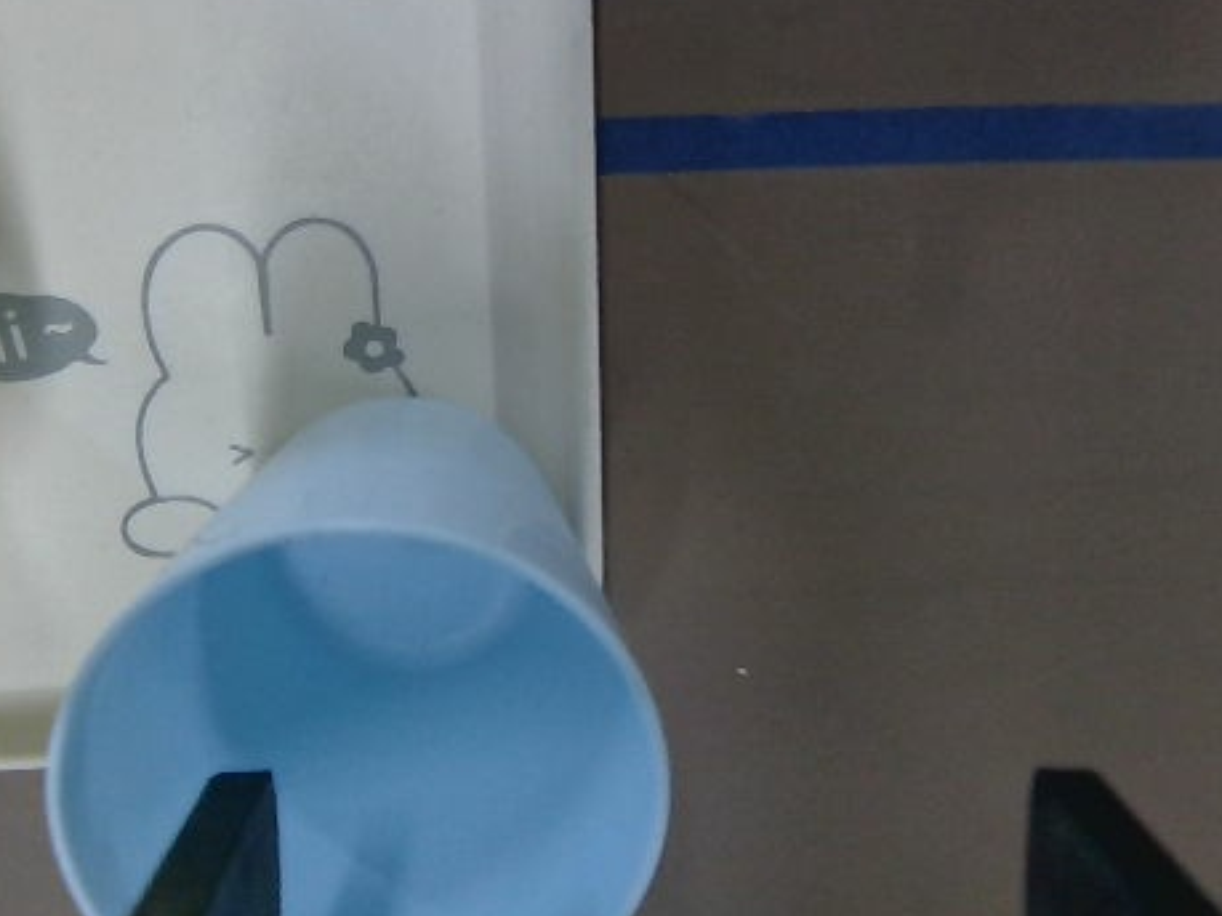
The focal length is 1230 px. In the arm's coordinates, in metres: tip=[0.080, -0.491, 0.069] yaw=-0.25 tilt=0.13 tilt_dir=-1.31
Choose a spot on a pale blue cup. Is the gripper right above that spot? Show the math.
Pale blue cup: pixel (387, 632)
Where the gripper would land: (662, 786)
Gap right in the picture ≈ -0.044 m
Gap up in the picture ≈ -0.014 m, ignoring height (the point only appears above the landing spot because of the viewpoint)
Picture right, in the arm's axes = (cos(yaw), sin(yaw)) = (cos(-0.25), sin(-0.25)) = (0.969, -0.247)
Picture up, in the arm's axes = (-sin(yaw), cos(yaw)) = (0.247, 0.969)
Move = gap right × picture right + gap up × picture up = -0.044 × (0.969, -0.247) + (-0.014) × (0.247, 0.969) = (-0.046, -0.003) m
Target = tip + move = (0.080, -0.491) + (-0.046, -0.003) = (0.034, -0.494) m
Length of the move = √((-0.046)² + (-0.003)²) = 0.046 m
Lined up (within 0.02 m)? 0.046 ≥ 0.02, so no
